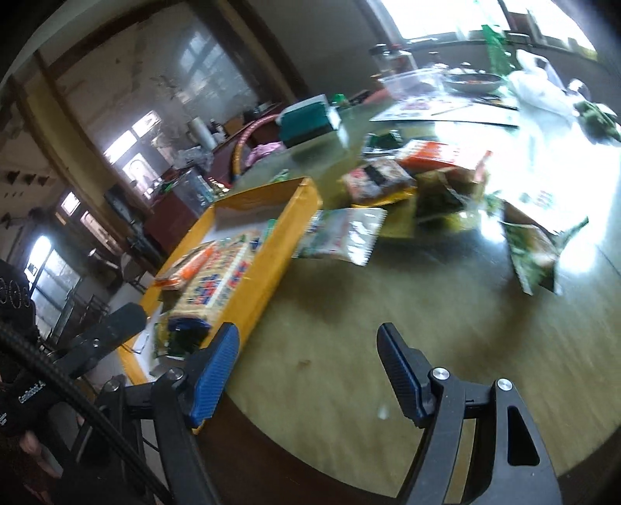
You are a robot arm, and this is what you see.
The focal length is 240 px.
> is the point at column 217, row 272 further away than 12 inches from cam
No
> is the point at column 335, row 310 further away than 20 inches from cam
No
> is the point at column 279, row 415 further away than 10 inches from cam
No
